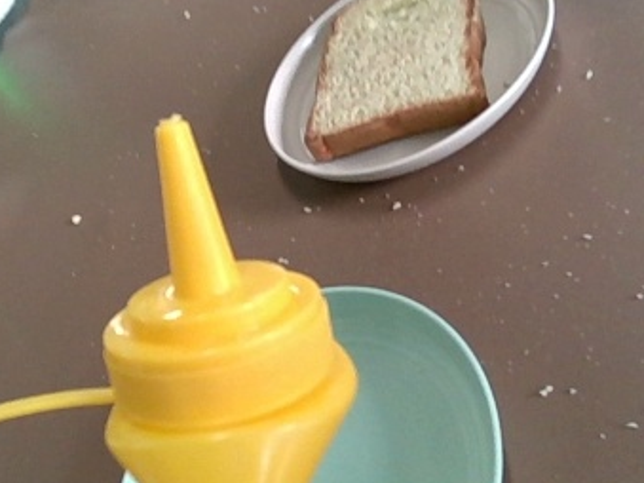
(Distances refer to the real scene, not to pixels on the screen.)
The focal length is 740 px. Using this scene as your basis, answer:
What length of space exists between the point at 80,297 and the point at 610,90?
37.9 cm

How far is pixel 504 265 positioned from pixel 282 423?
273mm

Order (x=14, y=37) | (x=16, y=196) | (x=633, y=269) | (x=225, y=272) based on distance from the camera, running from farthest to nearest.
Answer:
(x=14, y=37)
(x=16, y=196)
(x=633, y=269)
(x=225, y=272)

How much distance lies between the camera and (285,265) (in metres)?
0.450

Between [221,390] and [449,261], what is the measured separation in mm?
287

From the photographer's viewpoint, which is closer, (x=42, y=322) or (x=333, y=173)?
(x=333, y=173)

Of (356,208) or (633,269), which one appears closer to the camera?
(633,269)

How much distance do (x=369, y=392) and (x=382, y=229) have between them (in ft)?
0.353

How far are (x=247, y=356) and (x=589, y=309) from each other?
25.5 cm

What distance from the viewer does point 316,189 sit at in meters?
0.478

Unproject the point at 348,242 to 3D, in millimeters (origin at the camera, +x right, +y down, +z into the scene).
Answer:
(16, 1, 434)

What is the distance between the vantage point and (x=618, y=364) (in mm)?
312

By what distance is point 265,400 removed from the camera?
117mm

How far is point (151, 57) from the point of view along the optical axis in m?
0.714

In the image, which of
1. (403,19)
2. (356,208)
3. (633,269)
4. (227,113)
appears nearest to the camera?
(633,269)

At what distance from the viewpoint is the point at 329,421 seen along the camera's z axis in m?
0.123

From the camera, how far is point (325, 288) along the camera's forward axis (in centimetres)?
42.1

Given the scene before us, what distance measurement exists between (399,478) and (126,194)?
1.171 ft

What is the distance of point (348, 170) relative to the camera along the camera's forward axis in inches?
18.11

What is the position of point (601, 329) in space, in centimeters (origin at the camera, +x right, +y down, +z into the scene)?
(12.4, 3.9, 32.5)

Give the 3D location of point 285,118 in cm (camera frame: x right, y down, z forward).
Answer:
(-2.5, -8.3, 50.6)

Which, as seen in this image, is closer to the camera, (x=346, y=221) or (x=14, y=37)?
(x=346, y=221)

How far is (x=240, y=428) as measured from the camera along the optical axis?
115 millimetres
